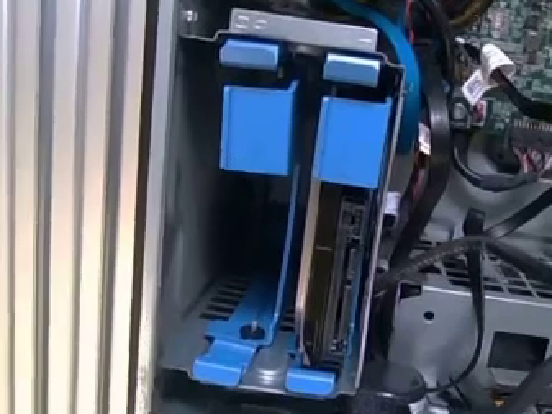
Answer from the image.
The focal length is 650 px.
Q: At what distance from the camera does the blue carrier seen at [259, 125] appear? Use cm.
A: 20.3
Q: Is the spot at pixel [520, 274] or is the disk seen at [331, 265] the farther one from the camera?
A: spot at pixel [520, 274]
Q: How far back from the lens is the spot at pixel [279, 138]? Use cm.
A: 20.3
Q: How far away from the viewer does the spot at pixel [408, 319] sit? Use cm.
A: 26.8
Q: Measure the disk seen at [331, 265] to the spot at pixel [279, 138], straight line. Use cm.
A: 4.6
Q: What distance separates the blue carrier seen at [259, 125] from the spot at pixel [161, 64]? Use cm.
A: 3.3
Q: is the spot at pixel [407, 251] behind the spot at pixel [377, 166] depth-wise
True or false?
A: true
